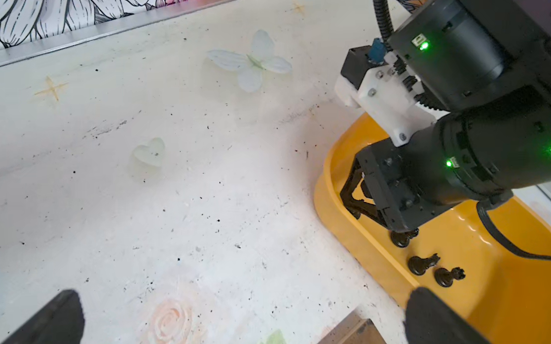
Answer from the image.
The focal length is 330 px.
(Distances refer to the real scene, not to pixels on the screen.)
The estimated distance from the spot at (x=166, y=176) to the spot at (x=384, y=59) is 0.24 m.
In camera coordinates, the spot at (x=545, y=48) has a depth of 0.17 m.
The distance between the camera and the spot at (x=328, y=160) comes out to 0.34 m.
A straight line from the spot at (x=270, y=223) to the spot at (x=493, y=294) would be 0.25 m long.
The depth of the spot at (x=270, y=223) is 0.36 m.
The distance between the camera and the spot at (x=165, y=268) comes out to 0.32 m.
